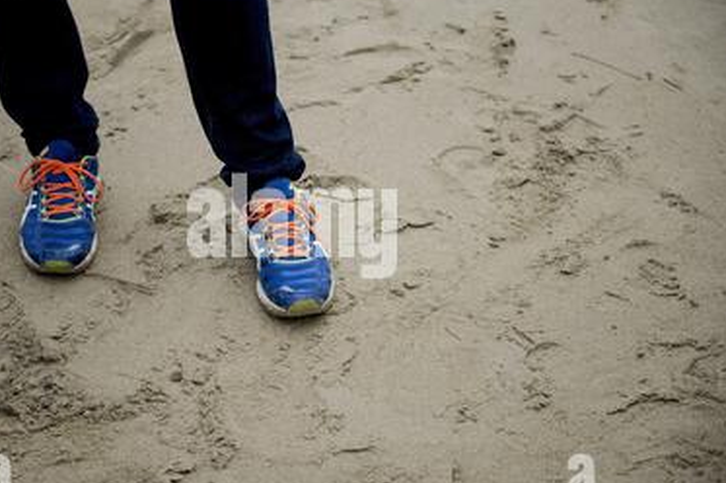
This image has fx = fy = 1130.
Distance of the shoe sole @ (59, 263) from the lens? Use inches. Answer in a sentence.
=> The camera sees the shoe sole @ (59, 263) at a depth of 61.0 inches.
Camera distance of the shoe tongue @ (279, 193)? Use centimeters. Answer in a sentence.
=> The range from the camera to the shoe tongue @ (279, 193) is 154.4 centimeters.
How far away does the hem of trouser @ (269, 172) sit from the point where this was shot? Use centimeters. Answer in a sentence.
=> Along the camera's viewing axis, the hem of trouser @ (269, 172) is 151.0 centimeters out.
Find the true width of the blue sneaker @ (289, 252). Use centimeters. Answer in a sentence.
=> In reality, the blue sneaker @ (289, 252) is 8.9 centimeters wide.
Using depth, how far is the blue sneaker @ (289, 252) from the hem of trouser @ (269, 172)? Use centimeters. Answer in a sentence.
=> The segment joining the blue sneaker @ (289, 252) and the hem of trouser @ (269, 172) has a length of 11.0 centimeters.
